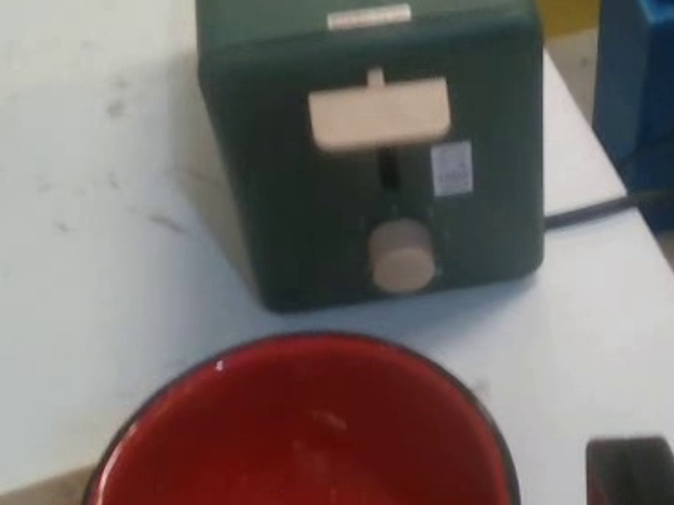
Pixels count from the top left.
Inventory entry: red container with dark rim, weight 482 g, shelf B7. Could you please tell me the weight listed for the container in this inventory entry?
The listed weight is 482 g.
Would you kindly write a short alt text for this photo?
A green toaster and a round red dish with a dark rim sit on a marked white surface.
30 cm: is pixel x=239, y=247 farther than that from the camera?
Yes.
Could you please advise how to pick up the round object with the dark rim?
Gently, by its rim.
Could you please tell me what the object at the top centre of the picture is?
It is a dark green toaster with a pale lever and dial.
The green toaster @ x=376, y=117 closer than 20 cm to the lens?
No.
